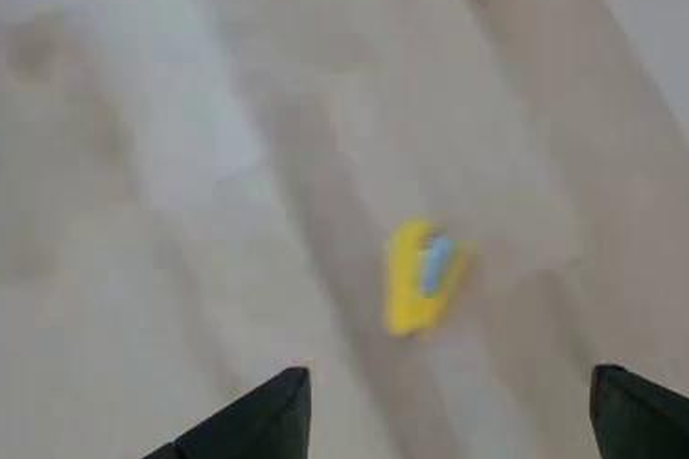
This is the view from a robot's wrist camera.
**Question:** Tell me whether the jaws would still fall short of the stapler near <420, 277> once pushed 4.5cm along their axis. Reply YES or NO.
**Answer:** YES.

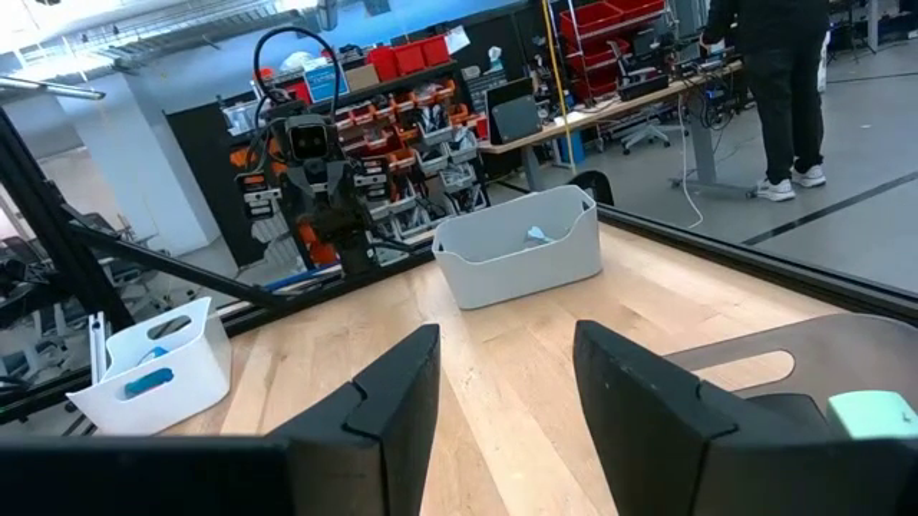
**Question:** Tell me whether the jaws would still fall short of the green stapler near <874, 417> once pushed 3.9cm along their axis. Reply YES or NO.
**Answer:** YES.

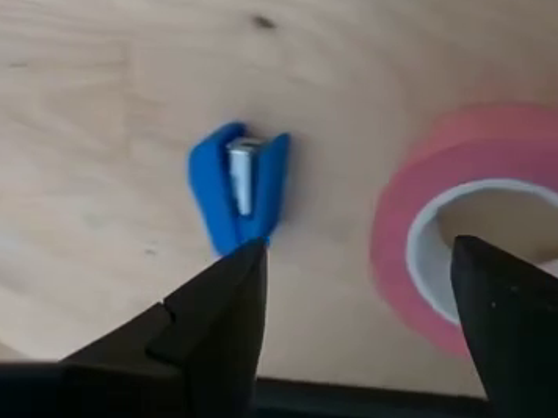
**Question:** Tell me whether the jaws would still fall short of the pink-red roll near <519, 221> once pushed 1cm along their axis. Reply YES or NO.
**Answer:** YES.

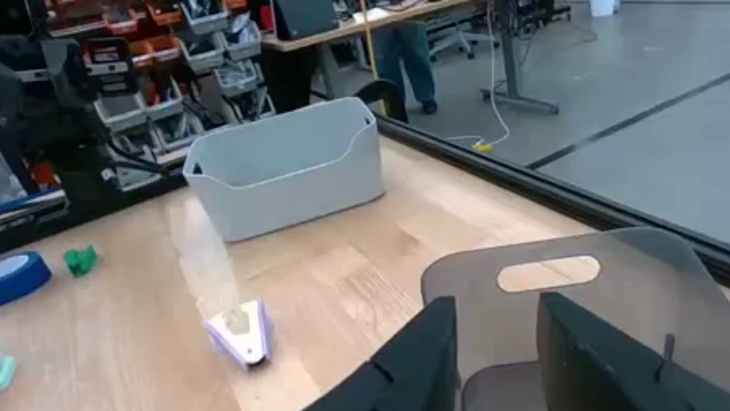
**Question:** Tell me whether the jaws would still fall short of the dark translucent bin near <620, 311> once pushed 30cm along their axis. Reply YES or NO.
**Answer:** NO.

